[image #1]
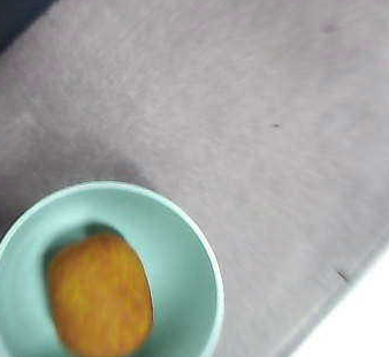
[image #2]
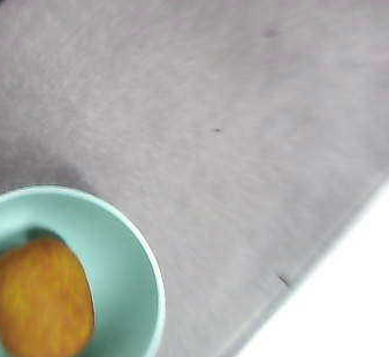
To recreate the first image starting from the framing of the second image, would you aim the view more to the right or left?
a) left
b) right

a)

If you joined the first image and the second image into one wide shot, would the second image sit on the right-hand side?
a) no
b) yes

b)

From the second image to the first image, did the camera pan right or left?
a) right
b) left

b)

